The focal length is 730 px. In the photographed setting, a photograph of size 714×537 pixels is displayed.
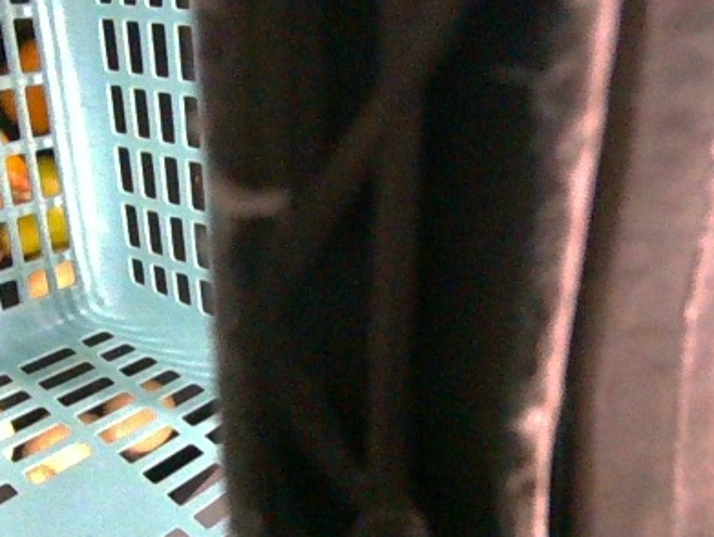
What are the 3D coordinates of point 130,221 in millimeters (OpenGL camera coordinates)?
(-105, 22, -342)

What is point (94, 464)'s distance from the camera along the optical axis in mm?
275

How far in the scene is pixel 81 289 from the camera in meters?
0.351

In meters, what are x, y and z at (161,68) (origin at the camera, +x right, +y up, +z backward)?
(-0.082, 0.084, -0.311)

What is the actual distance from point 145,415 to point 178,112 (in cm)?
12.6

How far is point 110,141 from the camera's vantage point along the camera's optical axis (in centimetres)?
32.6

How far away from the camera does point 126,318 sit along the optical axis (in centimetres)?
35.1

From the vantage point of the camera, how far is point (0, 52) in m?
0.301

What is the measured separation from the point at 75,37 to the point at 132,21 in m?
0.025

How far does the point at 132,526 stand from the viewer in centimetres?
24.6

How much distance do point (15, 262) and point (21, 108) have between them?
67mm

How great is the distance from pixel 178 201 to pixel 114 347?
7.6 cm

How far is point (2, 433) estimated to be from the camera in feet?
0.966

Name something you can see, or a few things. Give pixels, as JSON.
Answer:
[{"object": "handle", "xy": [532, 289]}]

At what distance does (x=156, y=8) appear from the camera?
0.970 ft
